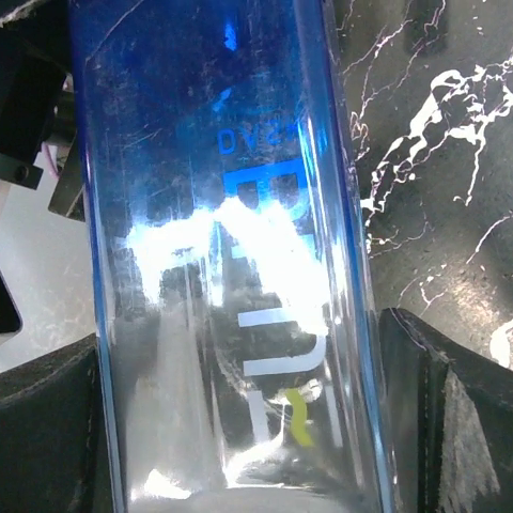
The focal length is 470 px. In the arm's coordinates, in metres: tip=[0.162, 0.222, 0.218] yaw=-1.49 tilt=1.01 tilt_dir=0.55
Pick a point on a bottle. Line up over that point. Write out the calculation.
Bottle: at (242, 384)
Where the gripper would land: (453, 281)
Gap right in the picture ≈ 0.024 m, ignoring height (the point only appears left of the landing spot because of the viewpoint)
Gap up in the picture ≈ -0.009 m
Picture right, in the arm's axes = (cos(yaw), sin(yaw)) = (cos(-1.49), sin(-1.49)) = (0.081, -0.997)
Picture up, in the arm's axes = (-sin(yaw), cos(yaw)) = (0.997, 0.081)
Move = gap right × picture right + gap up × picture up = 0.024 × (0.081, -0.997) + (-0.009) × (0.997, 0.081) = (-0.007, -0.025) m
New position = tip + move = (0.162, 0.222) + (-0.007, -0.025) = (0.155, 0.197) m
Distance to move = √((-0.007)² + (-0.025)²) = 0.026 m
Lined up before moving (within 0.02 m)? 0.026 ≥ 0.02, so no
